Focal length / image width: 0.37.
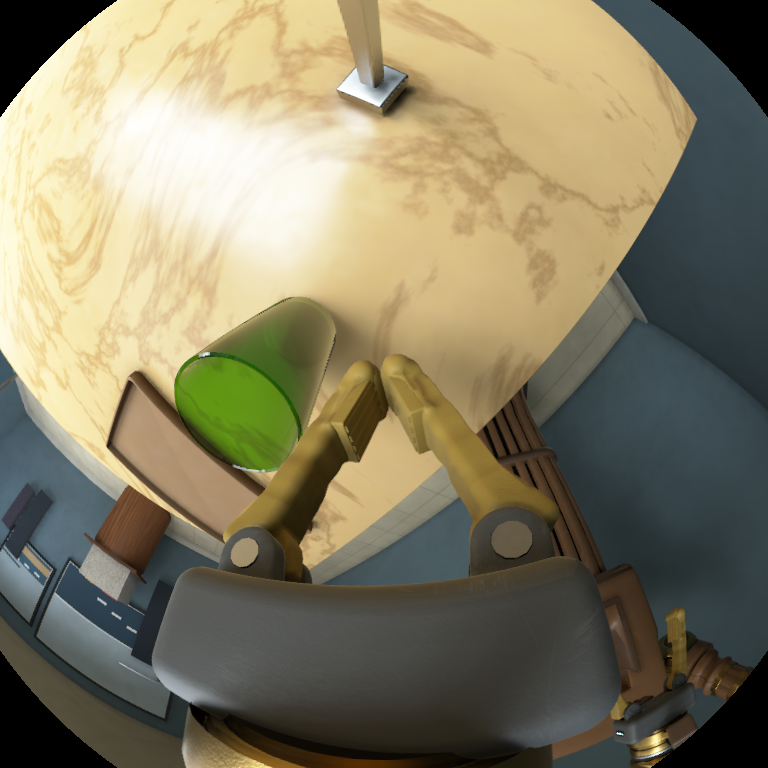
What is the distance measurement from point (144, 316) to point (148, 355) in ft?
0.144

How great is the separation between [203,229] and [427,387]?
205 mm

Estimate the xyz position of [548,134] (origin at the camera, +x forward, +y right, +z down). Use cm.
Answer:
(11.9, 11.7, -17.7)

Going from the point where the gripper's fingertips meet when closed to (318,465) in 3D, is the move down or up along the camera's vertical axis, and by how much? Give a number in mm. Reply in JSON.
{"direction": "down", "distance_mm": 29}

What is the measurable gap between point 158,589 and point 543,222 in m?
3.943

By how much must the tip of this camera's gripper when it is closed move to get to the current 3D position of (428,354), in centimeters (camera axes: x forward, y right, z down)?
(7.9, 3.4, -2.2)

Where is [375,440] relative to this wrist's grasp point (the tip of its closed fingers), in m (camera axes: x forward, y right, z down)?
(0.126, -0.009, 0.054)

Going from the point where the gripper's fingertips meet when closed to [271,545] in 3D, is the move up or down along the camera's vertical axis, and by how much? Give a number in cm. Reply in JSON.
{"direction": "down", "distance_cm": 4.2}

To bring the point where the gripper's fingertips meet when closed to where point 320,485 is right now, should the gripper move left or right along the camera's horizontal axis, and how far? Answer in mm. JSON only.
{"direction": "left", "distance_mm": 22}

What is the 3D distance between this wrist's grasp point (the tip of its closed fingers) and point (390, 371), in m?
0.019

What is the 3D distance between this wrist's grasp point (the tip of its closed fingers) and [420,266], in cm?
9.4

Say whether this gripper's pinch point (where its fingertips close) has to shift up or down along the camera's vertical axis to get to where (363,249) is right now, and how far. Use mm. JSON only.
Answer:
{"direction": "up", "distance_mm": 90}

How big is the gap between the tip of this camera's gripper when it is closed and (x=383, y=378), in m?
0.014

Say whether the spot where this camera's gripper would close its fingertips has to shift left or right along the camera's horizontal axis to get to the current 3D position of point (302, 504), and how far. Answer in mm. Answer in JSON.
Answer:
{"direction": "left", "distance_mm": 26}

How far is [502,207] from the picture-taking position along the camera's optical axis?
15.4cm

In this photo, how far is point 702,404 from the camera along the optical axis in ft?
1.877

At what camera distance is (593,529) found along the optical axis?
0.820 m

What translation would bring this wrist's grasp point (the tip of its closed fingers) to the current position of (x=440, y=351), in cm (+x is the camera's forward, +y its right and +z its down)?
(7.7, 4.3, -2.4)

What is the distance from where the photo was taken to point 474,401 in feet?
0.772

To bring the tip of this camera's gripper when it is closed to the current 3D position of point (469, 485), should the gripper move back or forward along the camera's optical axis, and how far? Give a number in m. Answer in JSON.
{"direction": "back", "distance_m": 0.068}
